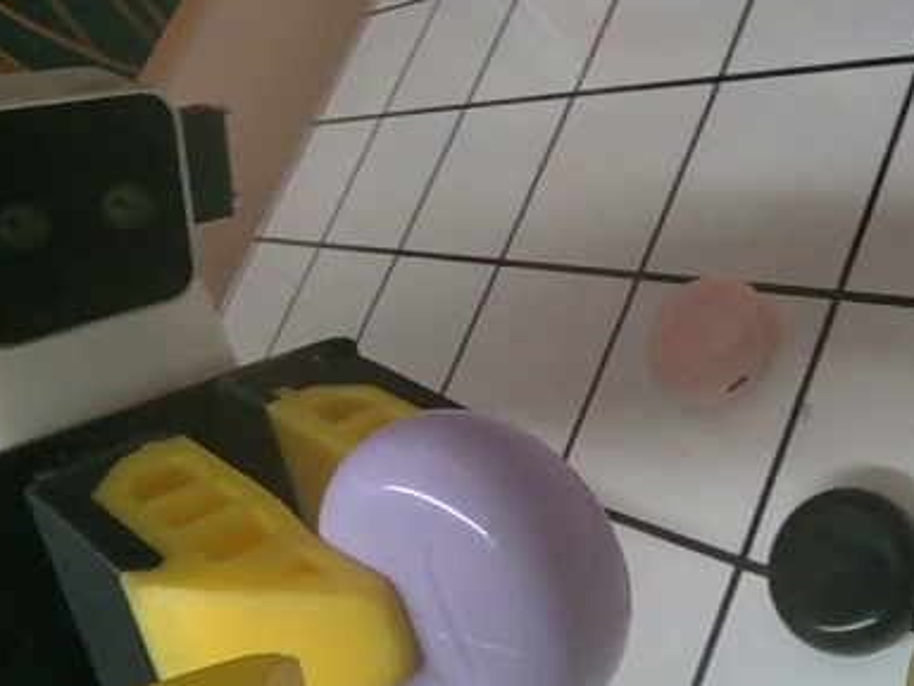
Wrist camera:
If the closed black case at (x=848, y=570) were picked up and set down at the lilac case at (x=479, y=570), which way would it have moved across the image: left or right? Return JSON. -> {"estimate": "left"}
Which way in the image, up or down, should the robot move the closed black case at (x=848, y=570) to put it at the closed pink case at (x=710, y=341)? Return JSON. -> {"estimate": "up"}
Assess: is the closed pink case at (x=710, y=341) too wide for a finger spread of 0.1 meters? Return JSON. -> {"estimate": false}
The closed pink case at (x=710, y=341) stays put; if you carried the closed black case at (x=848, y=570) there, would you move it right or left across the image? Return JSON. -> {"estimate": "left"}
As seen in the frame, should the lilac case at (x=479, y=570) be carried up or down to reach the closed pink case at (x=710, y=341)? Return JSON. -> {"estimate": "up"}
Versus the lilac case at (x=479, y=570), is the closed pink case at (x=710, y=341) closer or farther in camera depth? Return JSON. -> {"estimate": "farther"}
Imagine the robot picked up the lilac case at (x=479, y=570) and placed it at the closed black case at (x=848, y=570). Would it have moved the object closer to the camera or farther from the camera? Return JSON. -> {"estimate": "farther"}
